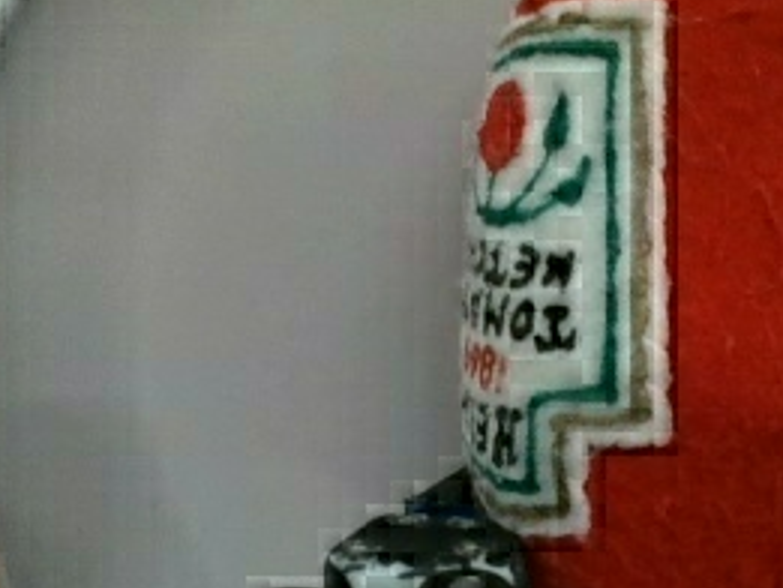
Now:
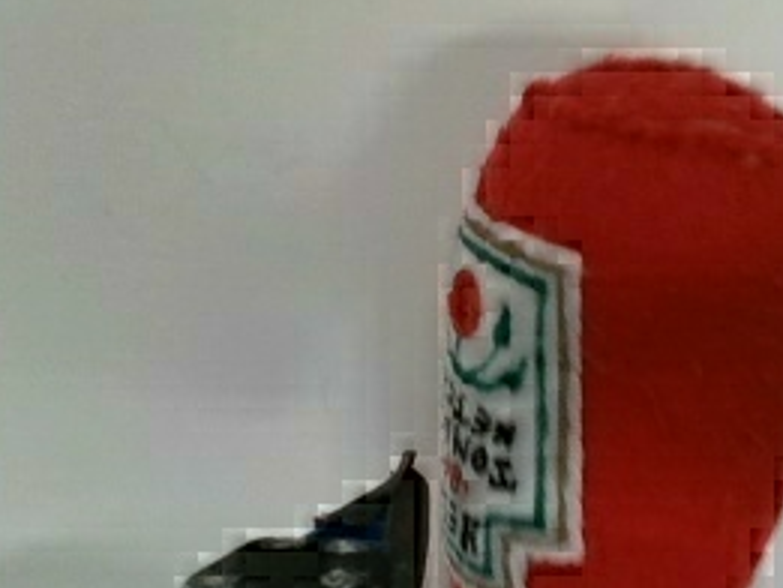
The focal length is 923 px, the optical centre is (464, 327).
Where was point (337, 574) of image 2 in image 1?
on the gripper
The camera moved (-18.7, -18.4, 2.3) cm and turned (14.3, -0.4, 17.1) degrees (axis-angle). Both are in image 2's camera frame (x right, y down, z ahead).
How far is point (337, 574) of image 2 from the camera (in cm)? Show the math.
In image 1: it moves with the camera, so can't triangulate
Depth by eye ≈ 11.3 cm
